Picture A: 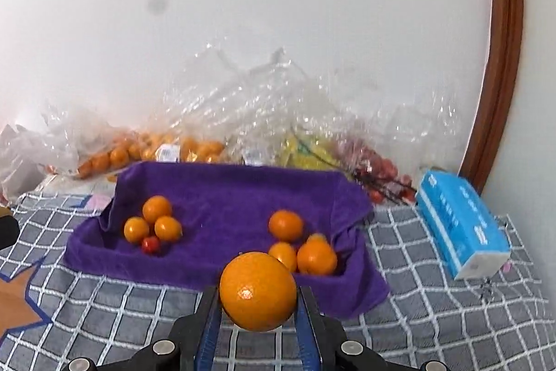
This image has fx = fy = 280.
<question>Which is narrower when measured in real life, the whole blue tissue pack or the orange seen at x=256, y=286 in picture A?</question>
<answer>the orange</answer>
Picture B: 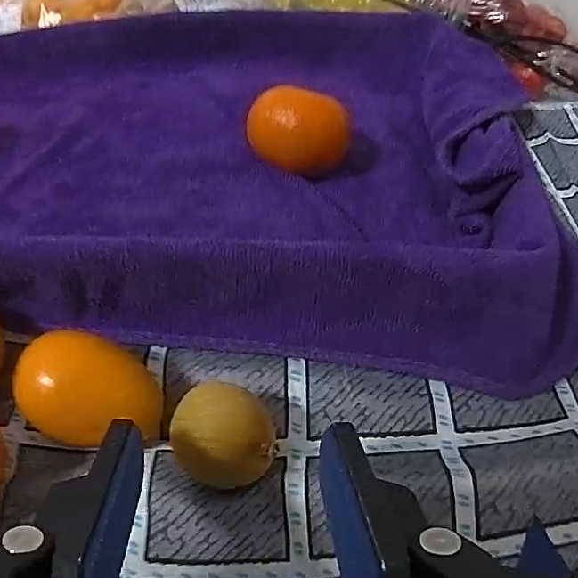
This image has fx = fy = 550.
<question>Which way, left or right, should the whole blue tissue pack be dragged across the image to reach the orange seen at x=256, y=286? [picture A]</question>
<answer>left</answer>
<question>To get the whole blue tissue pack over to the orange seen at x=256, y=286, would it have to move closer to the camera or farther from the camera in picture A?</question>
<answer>closer</answer>
